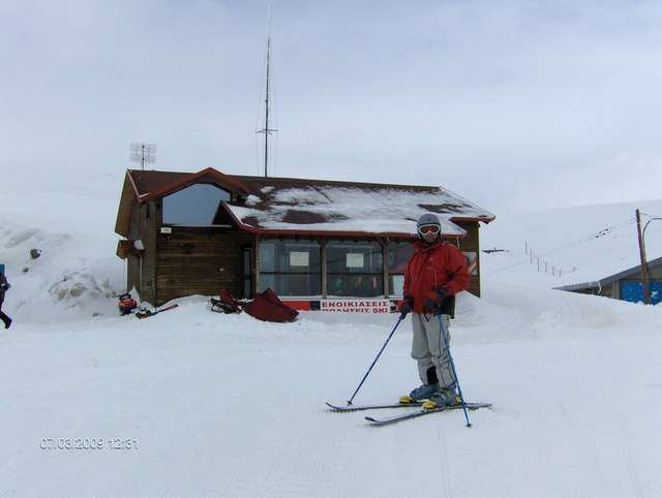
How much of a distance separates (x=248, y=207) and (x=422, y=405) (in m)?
13.4

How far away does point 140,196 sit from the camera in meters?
17.8

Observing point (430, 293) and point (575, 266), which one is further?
point (575, 266)

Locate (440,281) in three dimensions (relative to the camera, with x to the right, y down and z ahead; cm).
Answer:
(101, 30, 596)

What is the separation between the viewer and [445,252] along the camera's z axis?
601 centimetres

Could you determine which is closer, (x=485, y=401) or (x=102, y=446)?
(x=102, y=446)

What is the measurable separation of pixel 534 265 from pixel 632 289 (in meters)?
30.1

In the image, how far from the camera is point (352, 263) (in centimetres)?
1858

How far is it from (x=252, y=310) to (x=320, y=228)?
290 cm

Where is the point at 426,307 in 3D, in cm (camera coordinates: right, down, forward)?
(88, 54, 592)

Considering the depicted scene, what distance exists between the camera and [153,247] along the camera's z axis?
1816cm

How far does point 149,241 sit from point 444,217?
29.8 feet

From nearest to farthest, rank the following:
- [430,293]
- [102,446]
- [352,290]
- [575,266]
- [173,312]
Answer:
[102,446], [430,293], [173,312], [352,290], [575,266]

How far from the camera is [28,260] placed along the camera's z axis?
30.5m

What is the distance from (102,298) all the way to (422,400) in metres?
20.6

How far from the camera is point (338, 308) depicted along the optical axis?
57.4 ft

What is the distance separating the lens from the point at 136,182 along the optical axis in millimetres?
19656

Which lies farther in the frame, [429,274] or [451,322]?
[451,322]

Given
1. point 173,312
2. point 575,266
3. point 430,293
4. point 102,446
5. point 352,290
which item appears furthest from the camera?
point 575,266

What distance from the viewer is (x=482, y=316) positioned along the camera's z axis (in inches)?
711

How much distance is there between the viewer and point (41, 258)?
30.6m

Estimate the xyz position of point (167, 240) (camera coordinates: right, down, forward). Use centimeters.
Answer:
(-464, -25, 1816)

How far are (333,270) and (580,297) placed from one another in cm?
752
